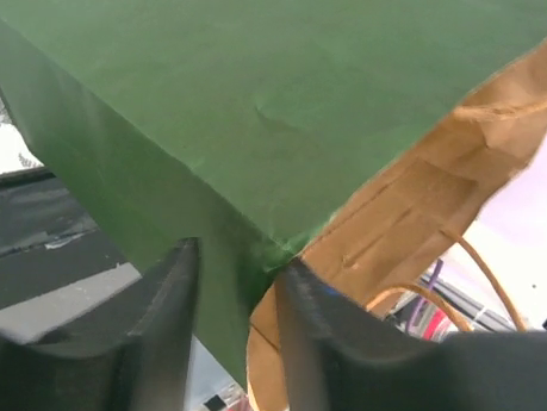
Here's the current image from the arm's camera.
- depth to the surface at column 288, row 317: 9.3 cm
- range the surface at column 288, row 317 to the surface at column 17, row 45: 18.4 cm
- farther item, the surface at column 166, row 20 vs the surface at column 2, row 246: the surface at column 2, row 246
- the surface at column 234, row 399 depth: 84.9 cm
